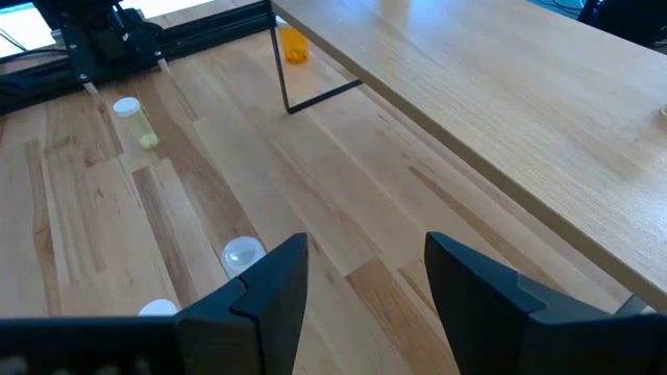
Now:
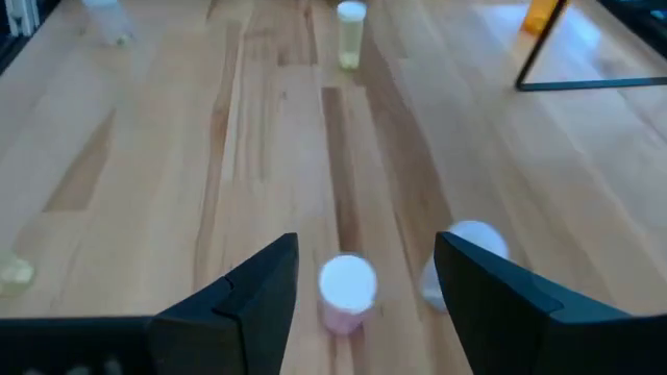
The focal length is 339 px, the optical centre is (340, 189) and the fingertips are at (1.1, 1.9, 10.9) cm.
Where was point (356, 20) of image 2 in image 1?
[133, 112]
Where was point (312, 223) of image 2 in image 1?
[150, 286]
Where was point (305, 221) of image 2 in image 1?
[144, 287]
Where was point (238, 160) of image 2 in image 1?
[71, 264]
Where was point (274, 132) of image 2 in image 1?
[98, 227]
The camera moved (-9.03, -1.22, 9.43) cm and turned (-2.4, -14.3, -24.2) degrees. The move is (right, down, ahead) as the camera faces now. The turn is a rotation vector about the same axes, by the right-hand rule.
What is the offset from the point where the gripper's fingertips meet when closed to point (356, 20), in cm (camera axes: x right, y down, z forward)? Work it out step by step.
In image 1: (133, 112)
Lens distortion: small
Without the rotation = (133, 112) rotated by (2.4, 14.3, 24.2) degrees = (278, 50)
Disparity in x = 278 - 356 = -78 px
Pixels from centre = 278 - 340 = -62 px
Depth = (focal length · move right - pixels from centre · move ahead) / disparity = (339 · (-9.03) - (-62) · 9.43) / (-78) = (-3061.17 - (-584.66)) / (-78) = -2476.51 / (-78) = 31.8 cm
Right of the camera = (x - centre x) · depth / focal length = (356 - 340) · 31.8 / 339 = 1.5 cm
Down from the camera = (y - centre y) · depth / focal length = (20 - 189) · 31.8 / 339 = -15.9 cm
From the fingertips = (right, down, depth) - fingertips = (1.5, -15.9, 31.8) - (1.1, 1.9, 10.9) = (0.4, -17.8, 20.9) cm
Between the fingers? no
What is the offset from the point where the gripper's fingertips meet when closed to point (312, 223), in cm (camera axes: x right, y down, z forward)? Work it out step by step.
In image 1: (150, 286)
Lens distortion: small
Without the rotation = (150, 286) rotated by (2.4, 14.3, 24.2) degrees = (231, 202)
Disparity in x = 231 - 312 = -81 px
Pixels from centre = 231 - 340 = -109 px
Depth = (focal length · move right - pixels from centre · move ahead) / disparity = (339 · (-9.03) - (-109) · 9.43) / (-81) = (-3061.17 - (-1027.87)) / (-81) = -2033.3 / (-81) = 25.1 cm
Right of the camera = (x - centre x) · depth / focal length = (312 - 340) · 25.1 / 339 = -2.1 cm
Down from the camera = (y - centre y) · depth / focal length = (223 - 189) · 25.1 / 339 = 2.5 cm
From the fingertips = (right, down, depth) - fingertips = (-2.1, 2.5, 25.1) - (1.1, 1.9, 10.9) = (-3.2, 0.6, 14.2) cm
Between the fingers? no
